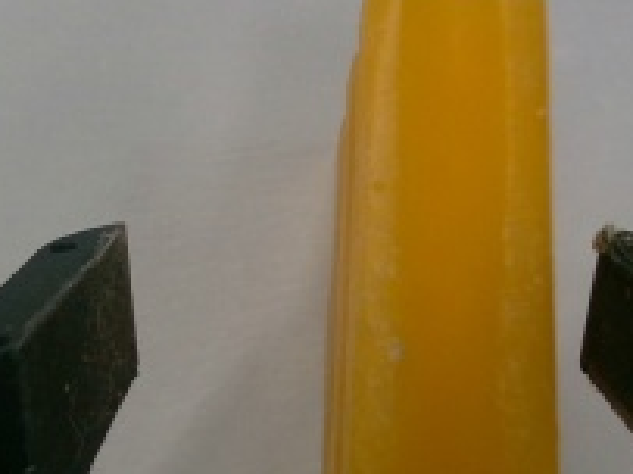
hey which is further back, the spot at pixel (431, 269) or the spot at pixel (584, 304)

The spot at pixel (584, 304), it's more distant.

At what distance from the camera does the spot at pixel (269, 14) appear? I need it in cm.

I'd estimate 18.0 cm.

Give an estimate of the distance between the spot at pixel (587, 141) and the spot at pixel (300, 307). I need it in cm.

8.5 cm

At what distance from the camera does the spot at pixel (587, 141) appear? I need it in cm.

Estimated at 17.5 cm.

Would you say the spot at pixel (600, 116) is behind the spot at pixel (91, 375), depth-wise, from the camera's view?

Yes.

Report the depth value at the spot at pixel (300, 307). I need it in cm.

Estimated at 16.1 cm.

